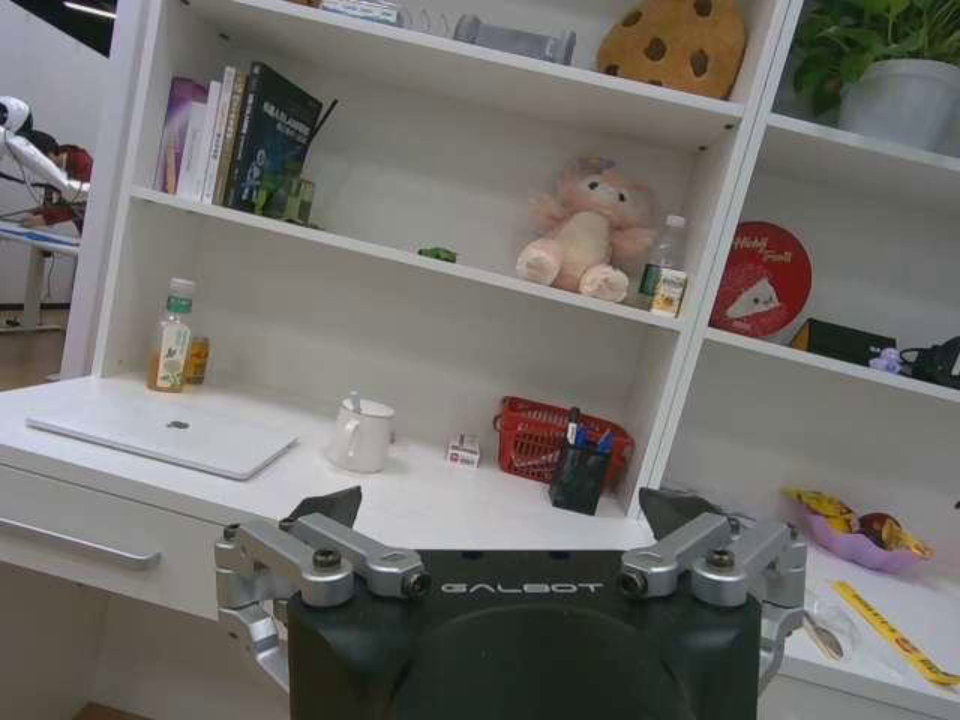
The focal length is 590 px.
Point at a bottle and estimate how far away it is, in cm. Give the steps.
Position in the image: (171, 341)
Edges: (163, 390), (183, 279)
Span in pixels = sqrt((183 - 163)^2 + (390 - 279)^2) = 113 px
Physical span ≈ 20.4 cm
Distance from the camera = focal length * physical span / span in pixels = 590 * 20.4 / 113 = 106.5 cm
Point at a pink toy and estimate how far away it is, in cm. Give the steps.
Position in the image: (597, 224)
Edges: (532, 211), (651, 241)
Span in pixels = sqrt((651 - 532)^2 + (241 - 211)^2) = 123 px
Physical span ≈ 22.3 cm
Distance from the camera = focal length * physical span / span in pixels = 590 * 22.3 / 123 = 107.0 cm
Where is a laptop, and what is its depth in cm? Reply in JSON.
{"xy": [174, 434], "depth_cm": 83.9}
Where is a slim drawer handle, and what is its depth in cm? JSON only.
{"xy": [131, 561], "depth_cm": 69.7}
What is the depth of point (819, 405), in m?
1.198
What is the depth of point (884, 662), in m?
0.711
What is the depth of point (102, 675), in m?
1.325
